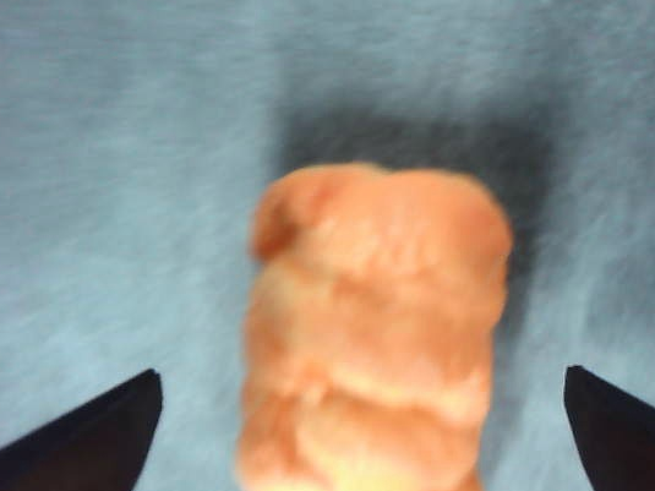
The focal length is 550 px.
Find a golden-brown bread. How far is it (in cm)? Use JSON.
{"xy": [370, 365], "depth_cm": 10.4}
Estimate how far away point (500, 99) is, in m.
0.14
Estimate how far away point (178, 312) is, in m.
0.16
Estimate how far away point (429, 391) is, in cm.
10.5
